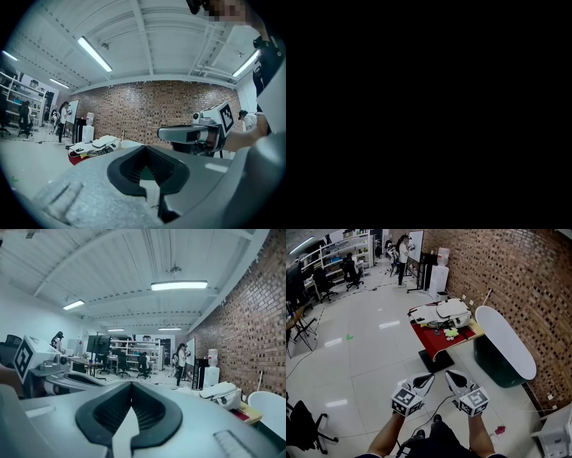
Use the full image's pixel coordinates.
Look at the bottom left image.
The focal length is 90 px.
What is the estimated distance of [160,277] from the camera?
176.0 centimetres

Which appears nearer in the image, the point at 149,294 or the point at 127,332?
the point at 149,294

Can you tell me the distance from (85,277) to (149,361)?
3833mm

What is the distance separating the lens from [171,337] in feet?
15.782

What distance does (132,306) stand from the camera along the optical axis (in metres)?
3.150

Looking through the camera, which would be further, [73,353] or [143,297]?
[73,353]

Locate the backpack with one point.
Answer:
(224, 391)

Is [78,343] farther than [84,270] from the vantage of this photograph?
Yes

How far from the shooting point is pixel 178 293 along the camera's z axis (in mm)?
1983

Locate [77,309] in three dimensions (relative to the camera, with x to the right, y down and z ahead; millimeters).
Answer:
(-2598, -1348, 2789)

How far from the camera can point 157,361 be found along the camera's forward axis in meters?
4.778

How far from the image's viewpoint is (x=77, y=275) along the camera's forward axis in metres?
1.449

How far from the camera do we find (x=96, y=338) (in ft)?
9.238

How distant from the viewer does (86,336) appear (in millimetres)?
3951

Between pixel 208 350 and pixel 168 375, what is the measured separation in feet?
9.350

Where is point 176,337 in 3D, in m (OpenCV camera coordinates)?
(1.886, -0.341, 4.755)

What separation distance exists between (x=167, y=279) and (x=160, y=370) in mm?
4457

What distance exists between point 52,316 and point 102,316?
2279 mm
